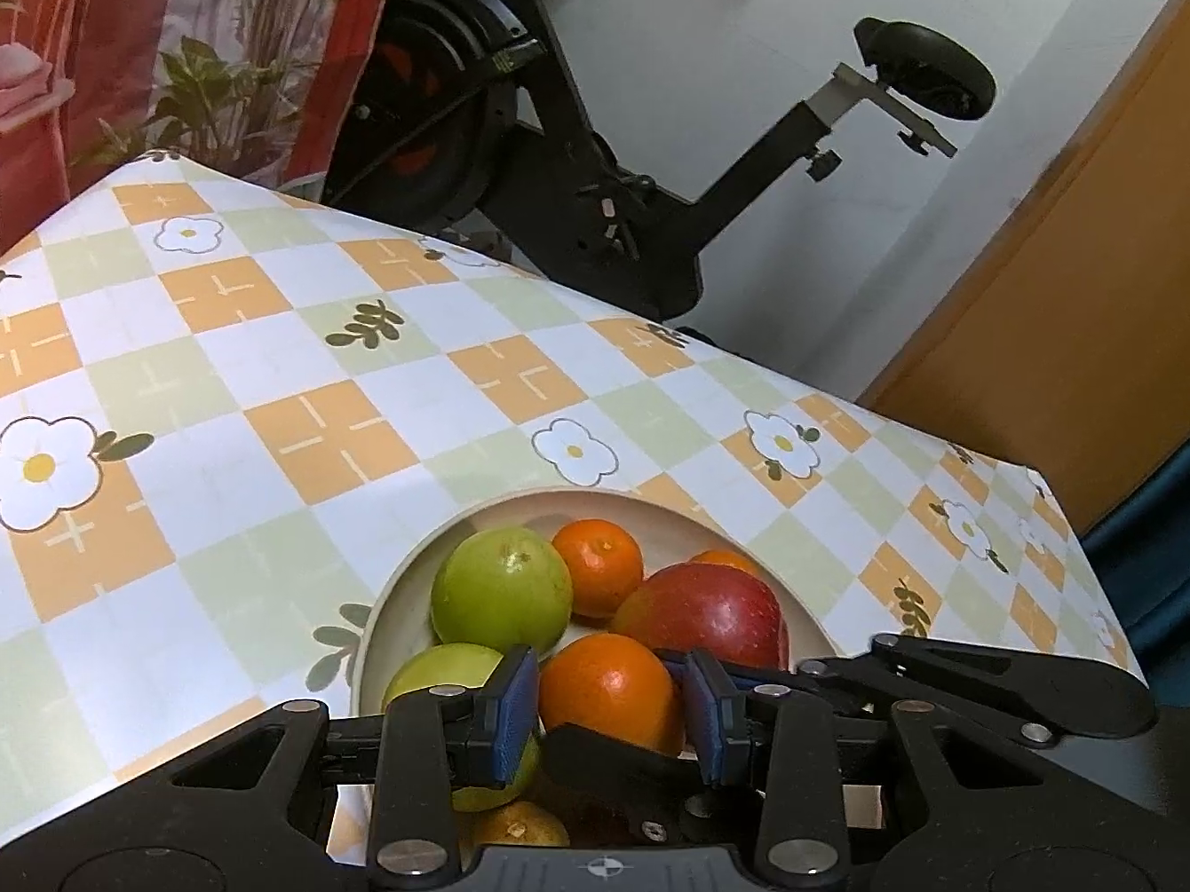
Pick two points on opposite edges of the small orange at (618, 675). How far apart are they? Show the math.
Actual span ≈ 2.4 cm
Edge pixels: (606, 733), (626, 638)
Span in the image = sqrt((626 - 606)^2 + (733 - 638)^2) = 97 px
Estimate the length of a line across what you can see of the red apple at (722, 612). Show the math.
Actual span ≈ 5.0 cm
Edge pixels: (629, 596), (784, 624)
Span in the image = sqrt((784 - 629)^2 + (624 - 596)^2) = 158 px
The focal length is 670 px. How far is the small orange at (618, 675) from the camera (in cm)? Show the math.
Depth = focal length * actual span / span in the image = 670 * 2.4 / 97 = 16.6 cm
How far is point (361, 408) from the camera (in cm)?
26.8
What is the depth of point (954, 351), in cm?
59.6
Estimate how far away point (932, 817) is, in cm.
6.3
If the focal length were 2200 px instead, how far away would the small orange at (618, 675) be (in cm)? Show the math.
Depth = focal length * actual span / span in the image = 2200 * 2.4 / 97 = 54.4 cm
